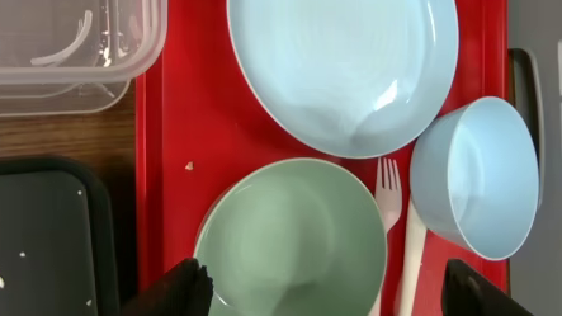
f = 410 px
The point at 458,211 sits 329 millimetres from the camera.
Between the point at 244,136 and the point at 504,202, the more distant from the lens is the point at 504,202.
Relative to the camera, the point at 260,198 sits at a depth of 266 millimetres.
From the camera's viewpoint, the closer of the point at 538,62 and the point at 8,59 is the point at 8,59.
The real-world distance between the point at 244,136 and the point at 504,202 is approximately 221 millimetres.
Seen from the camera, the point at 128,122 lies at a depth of 235 millimetres.
